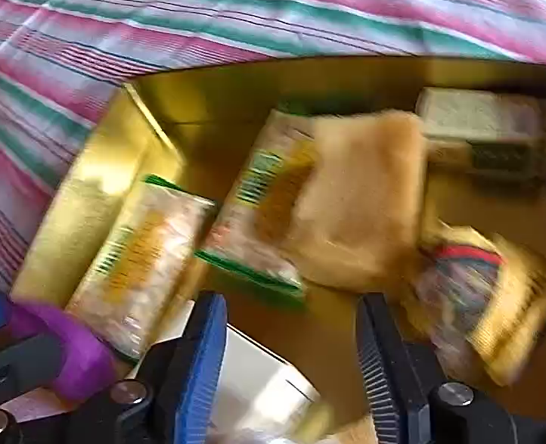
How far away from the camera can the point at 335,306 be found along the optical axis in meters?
0.225

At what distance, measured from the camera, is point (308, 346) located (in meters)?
0.220

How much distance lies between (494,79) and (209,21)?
0.263 metres

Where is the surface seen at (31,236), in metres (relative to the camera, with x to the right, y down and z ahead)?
(-0.180, 0.014, 0.315)

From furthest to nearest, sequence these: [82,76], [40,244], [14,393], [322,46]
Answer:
[82,76] → [322,46] → [40,244] → [14,393]

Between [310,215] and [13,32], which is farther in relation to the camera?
[13,32]

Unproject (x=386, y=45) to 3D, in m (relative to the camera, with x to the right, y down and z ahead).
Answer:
(0.080, -0.124, 0.304)

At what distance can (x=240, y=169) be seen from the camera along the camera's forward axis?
286 mm

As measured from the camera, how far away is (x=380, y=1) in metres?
0.329

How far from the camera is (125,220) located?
0.867ft

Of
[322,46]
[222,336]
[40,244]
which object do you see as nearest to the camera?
[222,336]

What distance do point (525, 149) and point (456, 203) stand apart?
4.7 centimetres

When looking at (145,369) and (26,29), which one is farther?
(26,29)

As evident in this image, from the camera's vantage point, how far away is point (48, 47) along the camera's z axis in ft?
1.529

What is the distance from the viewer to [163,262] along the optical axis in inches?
9.63

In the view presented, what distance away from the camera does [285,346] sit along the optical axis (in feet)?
0.734

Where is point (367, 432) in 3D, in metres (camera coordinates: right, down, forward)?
(0.033, 0.076, 0.152)

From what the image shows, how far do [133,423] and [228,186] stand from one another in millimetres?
214

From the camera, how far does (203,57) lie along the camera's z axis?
1.173ft

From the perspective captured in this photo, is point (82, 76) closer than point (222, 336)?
No

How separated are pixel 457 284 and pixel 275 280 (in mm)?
95

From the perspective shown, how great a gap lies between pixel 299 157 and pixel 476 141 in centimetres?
9.3

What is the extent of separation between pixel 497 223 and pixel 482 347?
8.4 cm
